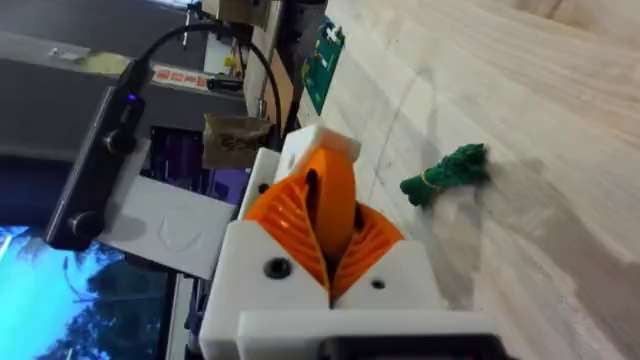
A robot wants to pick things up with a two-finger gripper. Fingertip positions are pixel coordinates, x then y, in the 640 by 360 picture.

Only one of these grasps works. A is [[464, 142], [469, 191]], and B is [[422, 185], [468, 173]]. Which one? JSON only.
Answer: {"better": "A", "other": "too_narrow"}

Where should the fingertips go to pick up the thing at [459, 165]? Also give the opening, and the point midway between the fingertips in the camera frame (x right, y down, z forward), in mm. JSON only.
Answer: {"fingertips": [[441, 147], [445, 215]], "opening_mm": 64, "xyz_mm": [110, 6, 339]}

